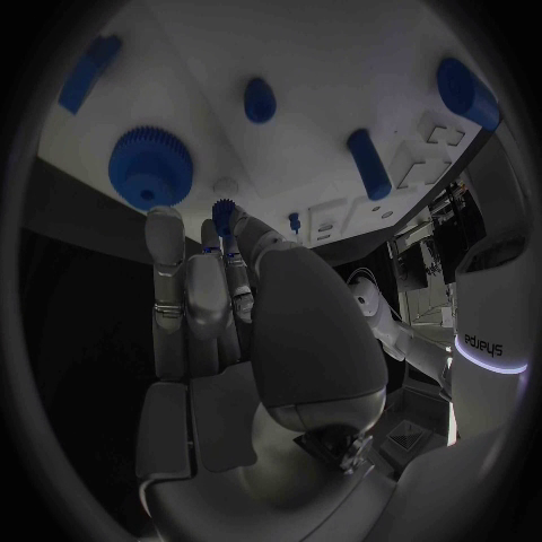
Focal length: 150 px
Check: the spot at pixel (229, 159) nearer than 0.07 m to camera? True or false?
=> false
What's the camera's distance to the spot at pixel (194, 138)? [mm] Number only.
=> 76
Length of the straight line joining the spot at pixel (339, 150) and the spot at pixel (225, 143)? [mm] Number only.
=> 79
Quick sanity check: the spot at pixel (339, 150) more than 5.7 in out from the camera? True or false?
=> false
